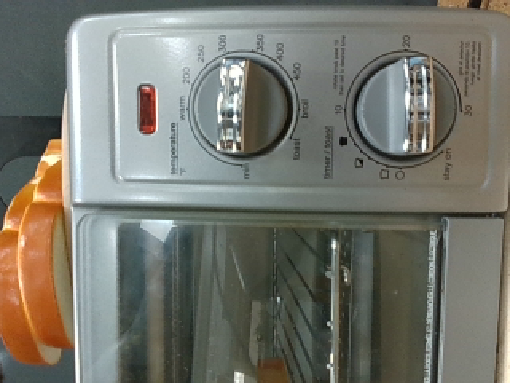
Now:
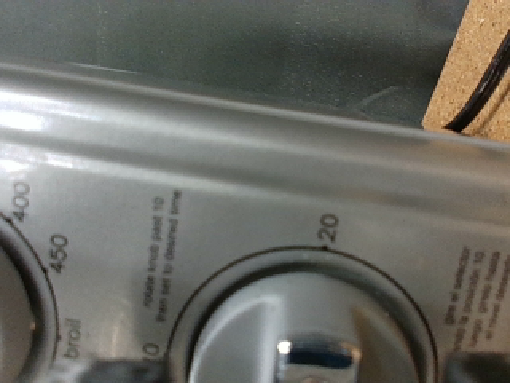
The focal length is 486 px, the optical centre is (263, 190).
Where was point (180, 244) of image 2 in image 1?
[347, 58]
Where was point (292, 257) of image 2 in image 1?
[393, 57]
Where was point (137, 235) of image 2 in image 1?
[329, 57]
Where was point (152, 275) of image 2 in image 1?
[336, 74]
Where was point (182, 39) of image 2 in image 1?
hidden
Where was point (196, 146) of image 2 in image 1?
[349, 16]
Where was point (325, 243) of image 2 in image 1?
[406, 48]
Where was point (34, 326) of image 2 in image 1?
[288, 106]
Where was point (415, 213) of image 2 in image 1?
[439, 30]
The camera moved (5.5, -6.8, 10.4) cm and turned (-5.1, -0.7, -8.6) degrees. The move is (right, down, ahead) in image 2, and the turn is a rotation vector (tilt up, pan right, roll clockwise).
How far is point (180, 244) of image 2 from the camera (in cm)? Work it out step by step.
In image 1: (347, 58)
Lens distortion: small
With the camera's turn undone = (347, 58) rotated by (5.1, 0.7, 8.6) degrees = (378, 25)
Parallax in y = 25 − 244 = -219 px
Pixels from centre = 25 − 190 = -165 px
Depth = (focal length × move down − pixels from centre × move ahead) / parallax = (486 × (-6.8) − (-165) × 10.4) / (-219) = (-3304.8 − (-1716)) / (-219) = -1588.8 / (-219) = 7.3 cm
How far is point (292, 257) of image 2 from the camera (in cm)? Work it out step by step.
In image 1: (393, 57)
Lens distortion: small
With the camera's turn undone = (393, 57) rotated by (5.1, 0.7, 8.6) degrees = (425, 31)
Parallax in y = 31 − 257 = -226 px
Pixels from centre = 31 − 190 = -159 px
Depth = (focal length × move down − pixels from centre × move ahead) / parallax = (486 × (-6.8) − (-159) × 10.4) / (-226) = (-3304.8 − (-1653.6)) / (-226) = -1651.2 / (-226) = 7.3 cm
